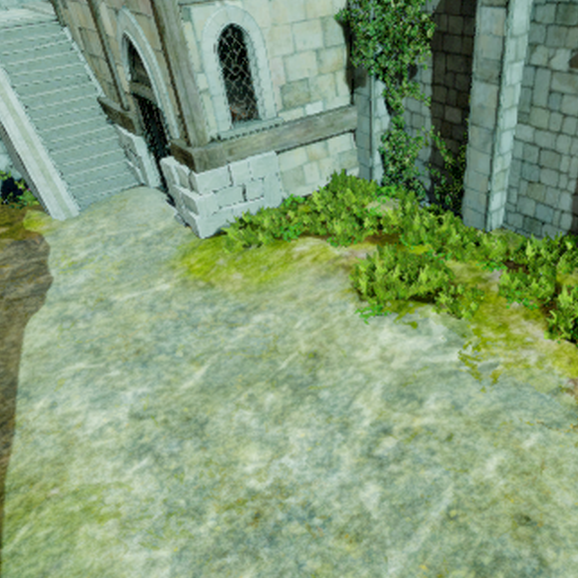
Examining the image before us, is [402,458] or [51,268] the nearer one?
[402,458]

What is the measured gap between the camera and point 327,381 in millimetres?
8340

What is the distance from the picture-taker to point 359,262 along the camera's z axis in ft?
34.9

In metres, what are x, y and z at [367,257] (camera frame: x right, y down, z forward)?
(1.45, -0.53, 10.30)

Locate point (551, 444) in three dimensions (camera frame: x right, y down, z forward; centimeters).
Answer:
(308, 182, 621)

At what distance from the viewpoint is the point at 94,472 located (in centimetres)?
766

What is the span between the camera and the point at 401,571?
5390 mm

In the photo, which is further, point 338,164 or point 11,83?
point 11,83

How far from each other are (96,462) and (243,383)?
7.28ft

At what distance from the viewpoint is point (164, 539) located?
6.54 meters

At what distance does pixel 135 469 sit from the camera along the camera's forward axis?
7575mm

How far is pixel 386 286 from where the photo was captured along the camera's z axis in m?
9.49

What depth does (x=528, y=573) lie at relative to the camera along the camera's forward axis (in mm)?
4956

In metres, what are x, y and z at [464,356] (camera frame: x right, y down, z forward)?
(2.52, 0.97, 7.86)

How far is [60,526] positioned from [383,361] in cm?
459

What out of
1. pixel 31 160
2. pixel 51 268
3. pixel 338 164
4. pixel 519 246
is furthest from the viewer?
pixel 31 160

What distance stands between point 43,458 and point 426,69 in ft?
31.7

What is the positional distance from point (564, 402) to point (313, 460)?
326 centimetres

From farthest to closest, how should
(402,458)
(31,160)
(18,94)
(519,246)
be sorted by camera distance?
(18,94), (31,160), (519,246), (402,458)

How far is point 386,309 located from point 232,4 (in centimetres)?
669

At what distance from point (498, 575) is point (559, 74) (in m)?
7.91

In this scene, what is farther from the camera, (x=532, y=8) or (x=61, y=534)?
(x=532, y=8)

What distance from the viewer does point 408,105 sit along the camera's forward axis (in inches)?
500
